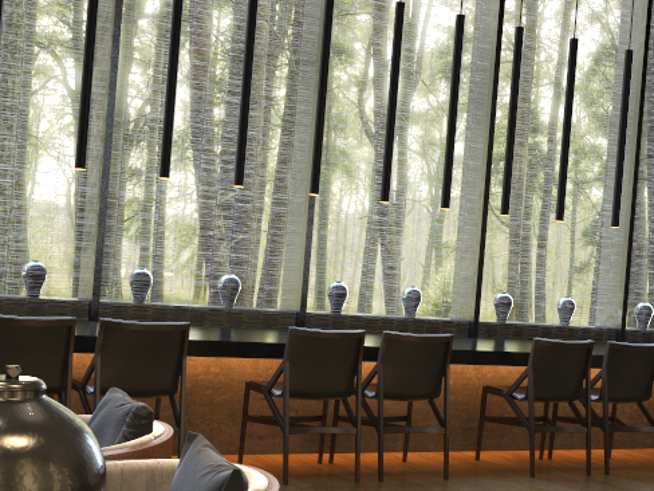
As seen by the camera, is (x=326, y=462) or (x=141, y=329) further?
(x=326, y=462)

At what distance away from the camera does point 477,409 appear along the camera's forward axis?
7.80 metres

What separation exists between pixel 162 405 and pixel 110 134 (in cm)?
200

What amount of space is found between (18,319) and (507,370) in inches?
138

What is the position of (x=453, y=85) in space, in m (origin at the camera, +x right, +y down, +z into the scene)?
(0.82, -1.04, 7.67)

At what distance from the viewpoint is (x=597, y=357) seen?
7.81 meters

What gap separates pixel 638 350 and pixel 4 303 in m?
4.02

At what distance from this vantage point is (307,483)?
20.7 feet

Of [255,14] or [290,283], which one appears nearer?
[255,14]

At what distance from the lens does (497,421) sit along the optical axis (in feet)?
24.1

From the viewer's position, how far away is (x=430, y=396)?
6793 mm

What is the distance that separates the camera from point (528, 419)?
703 centimetres

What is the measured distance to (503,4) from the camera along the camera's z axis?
923cm

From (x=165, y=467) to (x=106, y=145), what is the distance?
15.4 ft

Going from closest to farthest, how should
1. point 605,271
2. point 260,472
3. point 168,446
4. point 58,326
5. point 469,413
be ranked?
1. point 260,472
2. point 168,446
3. point 58,326
4. point 469,413
5. point 605,271

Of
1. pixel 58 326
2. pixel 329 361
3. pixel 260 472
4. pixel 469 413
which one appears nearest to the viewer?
pixel 260 472

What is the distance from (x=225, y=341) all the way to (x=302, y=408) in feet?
2.81

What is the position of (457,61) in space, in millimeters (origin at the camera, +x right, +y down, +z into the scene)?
(848, -1192, 7667)

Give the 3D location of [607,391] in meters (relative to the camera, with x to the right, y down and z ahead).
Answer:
(1.75, 0.91, 7.29)

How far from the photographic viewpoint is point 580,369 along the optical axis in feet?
23.7

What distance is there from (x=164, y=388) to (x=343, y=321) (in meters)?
2.85

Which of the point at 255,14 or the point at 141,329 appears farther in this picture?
the point at 255,14

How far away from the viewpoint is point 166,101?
682 centimetres
